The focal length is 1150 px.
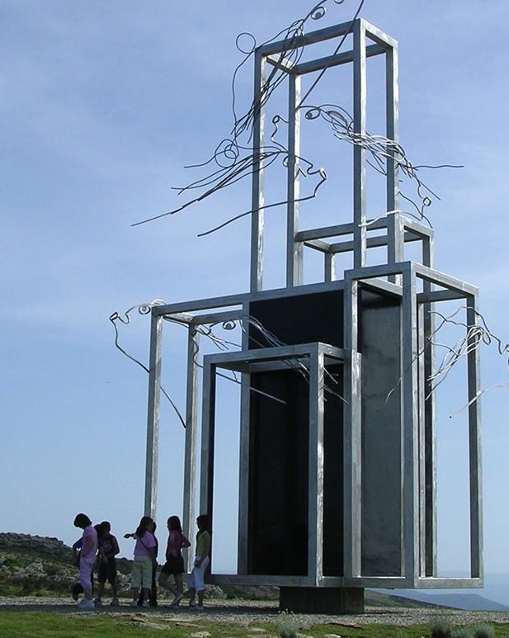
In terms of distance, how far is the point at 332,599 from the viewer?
690 inches

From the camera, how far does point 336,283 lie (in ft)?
60.1

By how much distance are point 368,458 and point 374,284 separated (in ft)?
9.03

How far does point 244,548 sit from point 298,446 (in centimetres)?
184

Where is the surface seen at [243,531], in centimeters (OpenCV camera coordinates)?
(-17, 341, 1844)

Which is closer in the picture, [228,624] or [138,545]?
[228,624]

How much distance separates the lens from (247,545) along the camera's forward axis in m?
18.4

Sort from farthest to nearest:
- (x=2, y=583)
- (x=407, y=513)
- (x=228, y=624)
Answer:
(x=2, y=583), (x=407, y=513), (x=228, y=624)

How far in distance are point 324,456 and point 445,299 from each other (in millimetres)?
3539

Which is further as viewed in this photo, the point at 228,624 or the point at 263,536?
the point at 263,536

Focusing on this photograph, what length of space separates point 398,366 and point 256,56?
6.56 m

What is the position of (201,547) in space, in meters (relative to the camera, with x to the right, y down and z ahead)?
(-0.80, 3.46, 17.42)

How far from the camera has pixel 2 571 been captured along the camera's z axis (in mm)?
28311

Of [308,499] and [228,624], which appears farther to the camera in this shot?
[308,499]

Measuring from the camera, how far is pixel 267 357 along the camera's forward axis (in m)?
18.1

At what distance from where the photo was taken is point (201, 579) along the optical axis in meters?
17.5

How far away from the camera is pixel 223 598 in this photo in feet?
79.6

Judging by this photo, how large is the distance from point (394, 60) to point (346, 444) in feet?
23.3

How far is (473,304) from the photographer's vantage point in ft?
63.4

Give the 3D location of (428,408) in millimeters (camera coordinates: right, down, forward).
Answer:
(2902, 1499, 19180)

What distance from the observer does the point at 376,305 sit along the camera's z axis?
727 inches

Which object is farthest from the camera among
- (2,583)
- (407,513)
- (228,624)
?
(2,583)

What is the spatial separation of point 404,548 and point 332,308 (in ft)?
13.1
